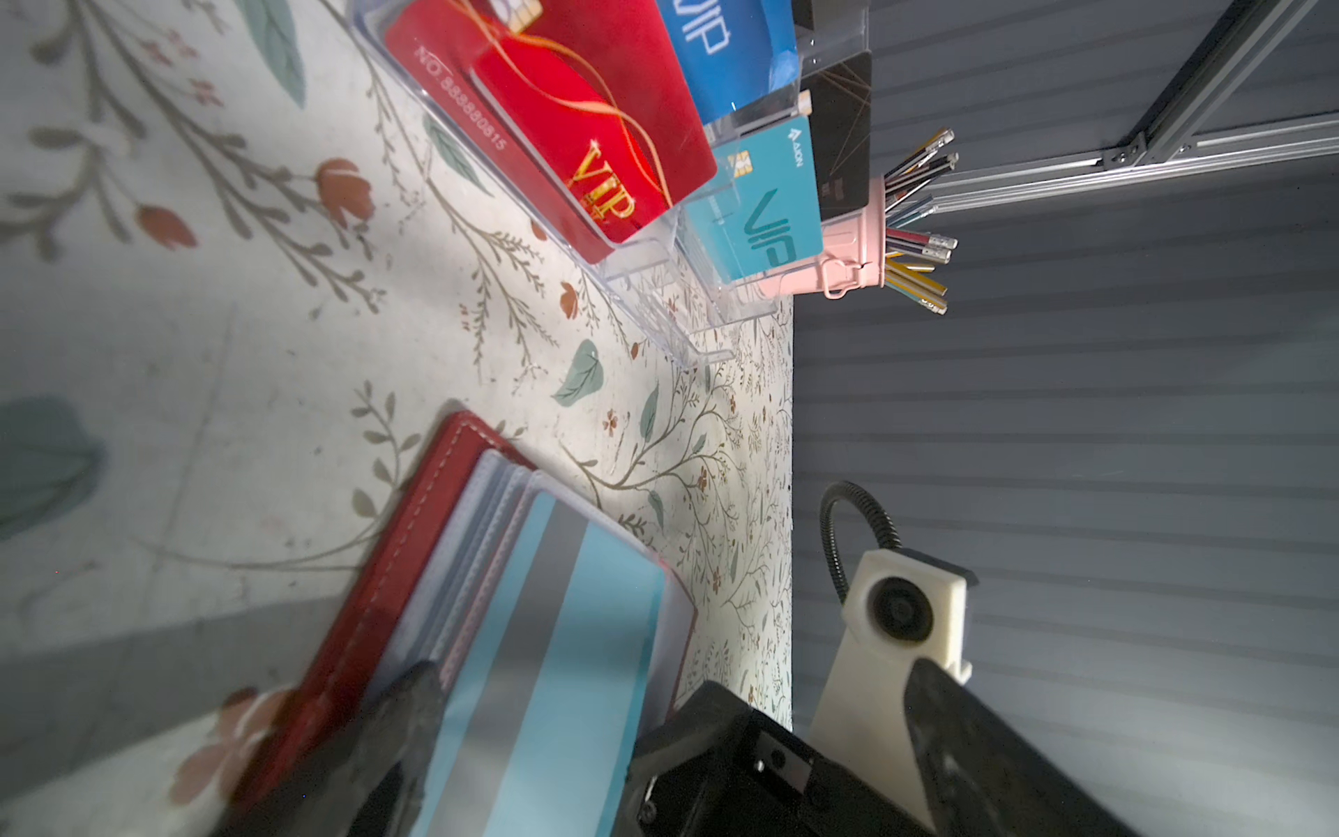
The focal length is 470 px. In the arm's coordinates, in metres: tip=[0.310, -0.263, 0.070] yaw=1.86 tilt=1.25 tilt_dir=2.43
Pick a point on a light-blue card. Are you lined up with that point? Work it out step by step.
Light-blue card: at (565, 653)
Going straight down, the gripper lands at: (507, 661)
Error right in the image ≈ 0.014 m
Error up in the image ≈ -0.002 m
Image right, in the arm's axes = (cos(yaw), sin(yaw)) = (cos(1.86), sin(1.86)) = (-0.285, 0.958)
Image up, in the arm's axes = (-sin(yaw), cos(yaw)) = (-0.958, -0.285)
Move = error right * image right + error up * image up = 0.014 * (-0.285, 0.958) + (-0.002) * (-0.958, -0.285) = (-0.002, 0.014) m
Target = tip + move = (0.310, -0.263) + (-0.002, 0.014) = (0.308, -0.249) m
Distance to move = sqrt((-0.002)^2 + 0.014^2) = 0.014 m
Lined up (within 0.02 m)? 0.014 < 0.02, so yes
